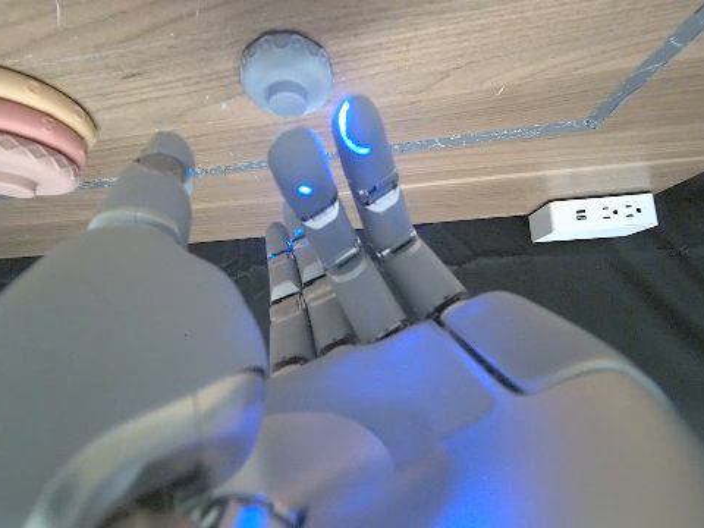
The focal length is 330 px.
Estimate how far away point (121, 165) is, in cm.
33.2
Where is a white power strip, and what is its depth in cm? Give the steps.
Pixel: (606, 217)
Edge pixels: (591, 199), (595, 238)
Apparent size = sqrt((595 - 591)^2 + (238 - 199)^2) = 39 px
Real size ≈ 5.9 cm
Depth = focal length * real size / apparent size = 330 * 5.9 / 39 = 49.9 cm
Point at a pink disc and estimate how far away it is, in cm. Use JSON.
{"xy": [0, 160], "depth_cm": 21.3}
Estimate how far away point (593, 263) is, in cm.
52.7
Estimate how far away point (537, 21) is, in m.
0.195
